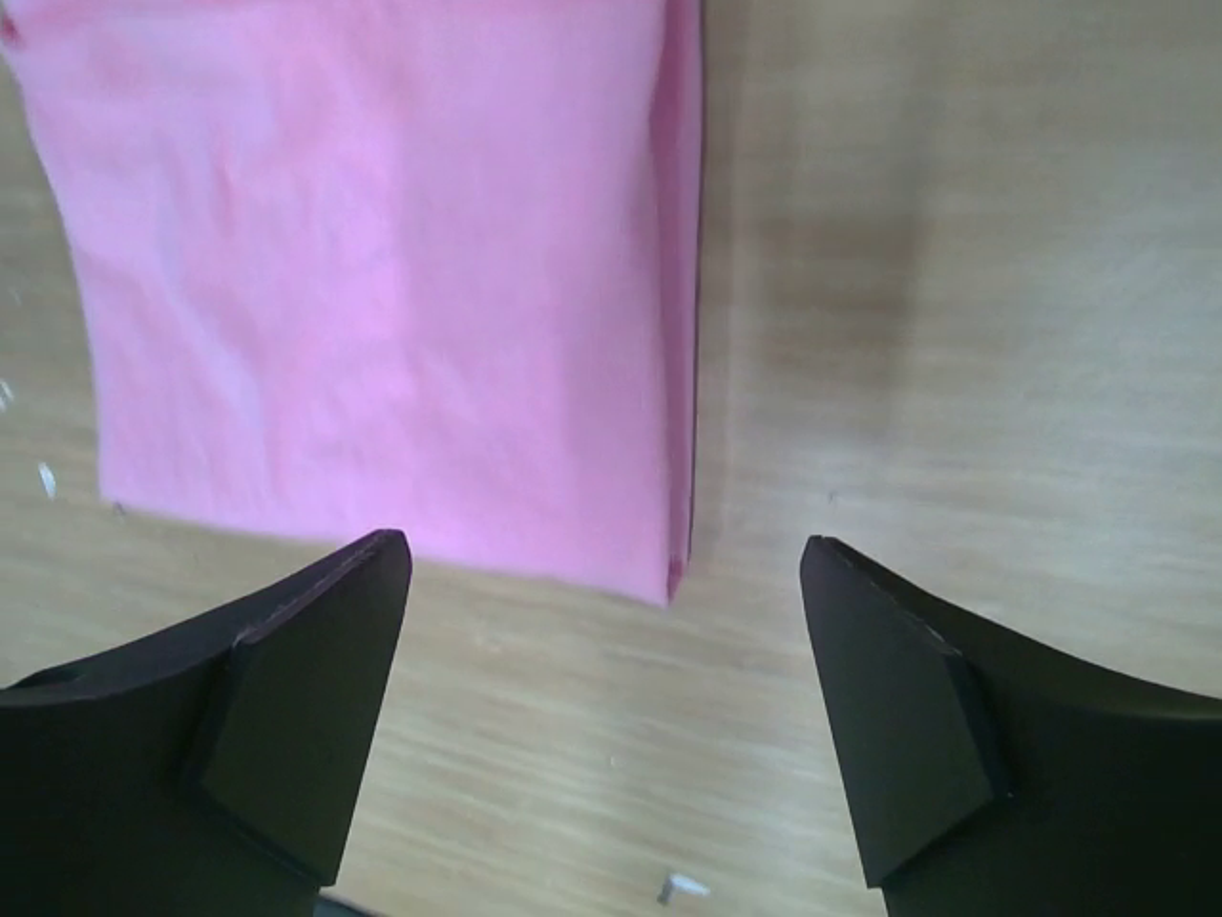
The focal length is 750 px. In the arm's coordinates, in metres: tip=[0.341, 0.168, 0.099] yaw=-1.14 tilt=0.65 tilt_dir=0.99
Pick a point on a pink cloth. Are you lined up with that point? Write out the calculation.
Pink cloth: pixel (384, 234)
Spot straight below the gripper: (711, 432)
Gap right in the image: about -0.108 m
Gap up in the image: about 0.054 m
Image right, in the arm's axes = (cos(yaw), sin(yaw)) = (cos(-1.14), sin(-1.14)) = (0.418, -0.909)
Image up, in the arm's axes = (-sin(yaw), cos(yaw)) = (0.909, 0.418)
Move = gap right * image right + gap up * image up = -0.108 * (0.418, -0.909) + 0.054 * (0.909, 0.418) = (0.004, 0.121) m
Target = tip + move = (0.341, 0.168) + (0.004, 0.121) = (0.345, 0.289) m
Distance to move = sqrt(0.004^2 + 0.121^2) = 0.121 m
Lined up (within 0.02 m)? 0.121 >= 0.02, so no
